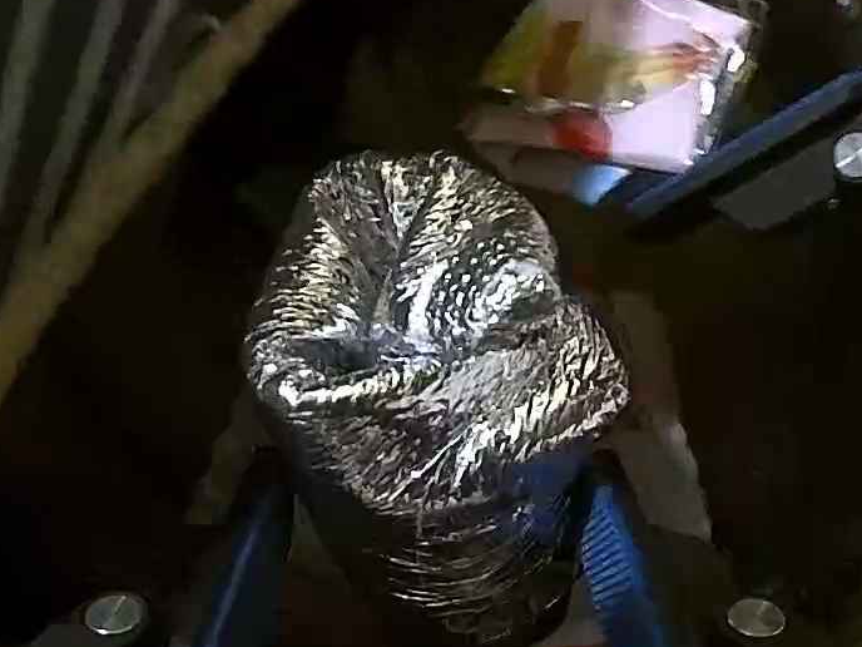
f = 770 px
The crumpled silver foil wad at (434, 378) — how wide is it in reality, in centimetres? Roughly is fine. about 4 centimetres
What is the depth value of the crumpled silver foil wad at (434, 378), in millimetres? about 89 millimetres
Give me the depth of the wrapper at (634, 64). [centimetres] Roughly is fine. about 15 centimetres
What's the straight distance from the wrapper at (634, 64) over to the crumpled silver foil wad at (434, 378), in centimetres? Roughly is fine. about 9 centimetres
